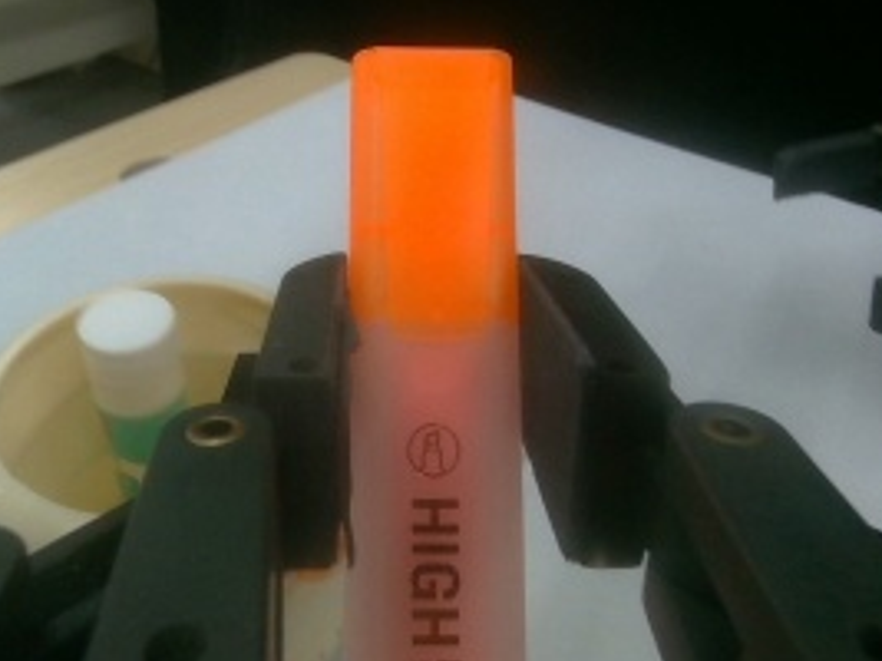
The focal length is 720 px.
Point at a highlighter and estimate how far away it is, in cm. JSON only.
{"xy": [434, 613], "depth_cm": 8.2}
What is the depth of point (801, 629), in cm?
4.7
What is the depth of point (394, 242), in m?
0.084
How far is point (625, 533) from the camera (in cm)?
7.7
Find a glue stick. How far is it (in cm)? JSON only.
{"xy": [127, 322], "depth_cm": 19.3}
